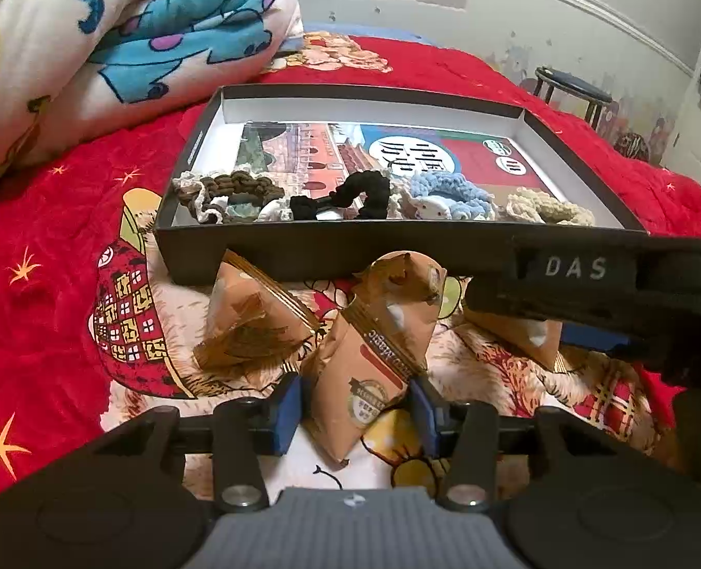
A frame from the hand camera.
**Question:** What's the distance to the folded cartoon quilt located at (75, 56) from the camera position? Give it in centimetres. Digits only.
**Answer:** 22.0

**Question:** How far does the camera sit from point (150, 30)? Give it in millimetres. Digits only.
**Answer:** 306

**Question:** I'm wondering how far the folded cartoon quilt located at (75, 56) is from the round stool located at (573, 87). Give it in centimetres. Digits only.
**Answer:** 134.6

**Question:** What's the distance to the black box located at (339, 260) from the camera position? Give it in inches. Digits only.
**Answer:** 7.9

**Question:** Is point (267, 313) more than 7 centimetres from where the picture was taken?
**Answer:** yes

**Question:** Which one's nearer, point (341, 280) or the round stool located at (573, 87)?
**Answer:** point (341, 280)

